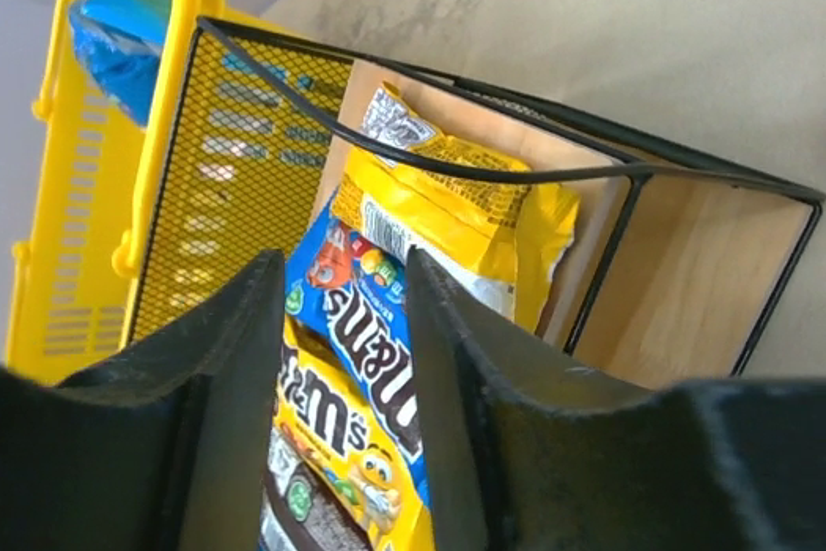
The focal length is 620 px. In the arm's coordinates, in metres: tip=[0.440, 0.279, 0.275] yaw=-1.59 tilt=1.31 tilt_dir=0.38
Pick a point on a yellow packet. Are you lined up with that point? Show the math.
Yellow packet: at (501, 236)
Where the gripper would land if it went straight down: (544, 275)
Gap right in the picture ≈ -0.006 m
Gap up in the picture ≈ 0.012 m
Picture right, in the arm's axes = (cos(yaw), sin(yaw)) = (cos(-1.59), sin(-1.59)) = (-0.019, -1.000)
Picture up, in the arm's axes = (-sin(yaw), cos(yaw)) = (1.000, -0.019)
Move = gap right × picture right + gap up × picture up = -0.006 × (-0.019, -1.000) + 0.012 × (1.000, -0.019) = (0.012, 0.006) m
Goal = tip + move = (0.440, 0.279) + (0.012, 0.006) = (0.452, 0.285) m
Length of the move = √(0.012² + 0.006²) = 0.013 m
Lined up (within 0.02 m)? 0.013 < 0.02, so yes
